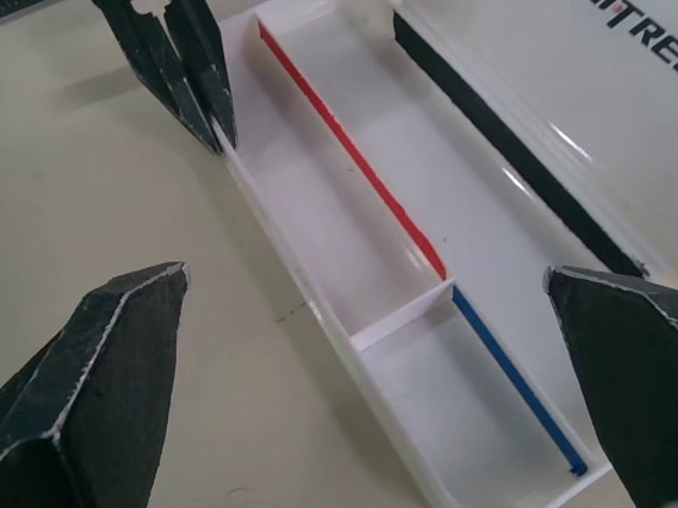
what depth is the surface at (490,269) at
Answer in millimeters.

Roughly 182mm.

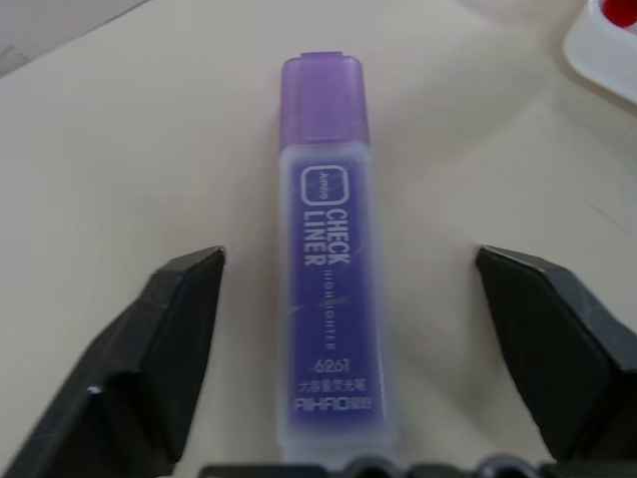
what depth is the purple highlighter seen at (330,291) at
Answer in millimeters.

Roughly 87mm.

